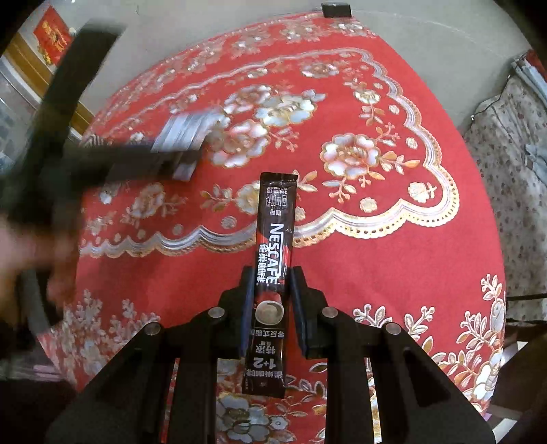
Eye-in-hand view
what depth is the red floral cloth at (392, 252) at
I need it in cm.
11.9 centimeters, roughly.
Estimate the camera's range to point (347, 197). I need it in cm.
Around 14.0 centimeters.
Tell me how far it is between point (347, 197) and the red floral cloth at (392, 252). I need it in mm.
Around 50 millimeters.
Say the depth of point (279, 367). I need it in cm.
Around 9.3 centimeters.
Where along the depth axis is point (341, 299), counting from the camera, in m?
About 0.119 meters from the camera.
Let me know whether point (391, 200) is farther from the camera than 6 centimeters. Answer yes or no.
yes
